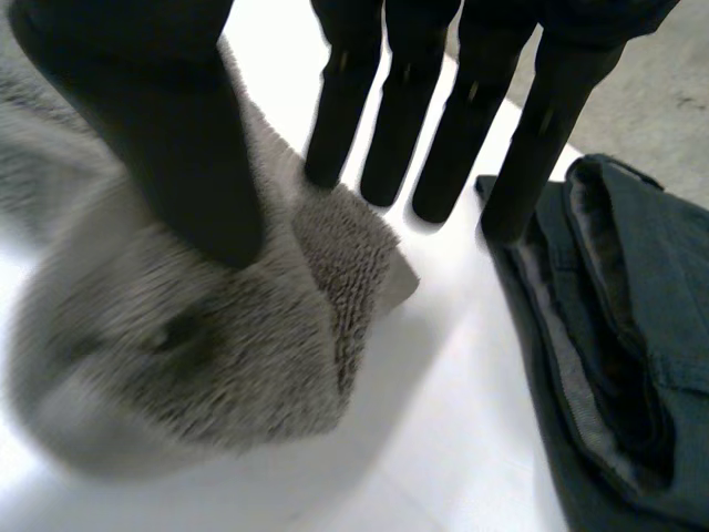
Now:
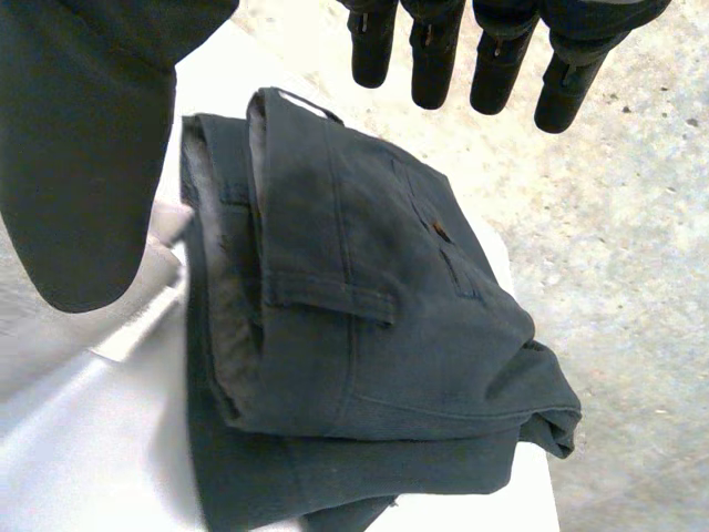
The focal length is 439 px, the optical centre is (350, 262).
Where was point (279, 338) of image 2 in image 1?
[688, 425]
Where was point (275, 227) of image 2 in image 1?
[646, 307]
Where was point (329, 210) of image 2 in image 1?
[686, 288]
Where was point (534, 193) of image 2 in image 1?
out of view
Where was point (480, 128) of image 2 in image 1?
out of view
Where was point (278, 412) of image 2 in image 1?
[695, 502]
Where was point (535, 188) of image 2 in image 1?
out of view
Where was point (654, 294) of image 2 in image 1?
out of view
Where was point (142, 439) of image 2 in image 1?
[531, 491]
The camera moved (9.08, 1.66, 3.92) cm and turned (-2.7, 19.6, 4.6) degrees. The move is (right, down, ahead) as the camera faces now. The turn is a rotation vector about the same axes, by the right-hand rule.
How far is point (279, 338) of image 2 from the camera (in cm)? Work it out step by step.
Same point in image 1: (688, 425)
Lens distortion: small
Without the rotation = (688, 425) rotated by (2.7, -19.6, -4.6) degrees = (498, 359)
Disparity in x = 498 - 279 = 219 px
Pixels from centre = 498 - 350 = 148 px
Depth = (focal length * move right - pixels from centre * move ahead) / disparity = (439 * 9.08 - 148 * 3.92) / 219 = (3986.12 - 580.16) / 219 = 3405.96 / 219 = 15.6 cm
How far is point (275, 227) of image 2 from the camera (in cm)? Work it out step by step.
Same point in image 1: (646, 307)
Lens distortion: small
Without the rotation = (646, 307) rotated by (2.7, -19.6, -4.6) degrees = (464, 266)
Disparity in x = 464 - 275 = 189 px
Pixels from centre = 464 - 350 = 114 px
Depth = (focal length * move right - pixels from centre * move ahead) / disparity = (439 * 9.08 - 114 * 3.92) / 189 = (3986.12 - 446.88) / 189 = 3539.24 / 189 = 18.7 cm
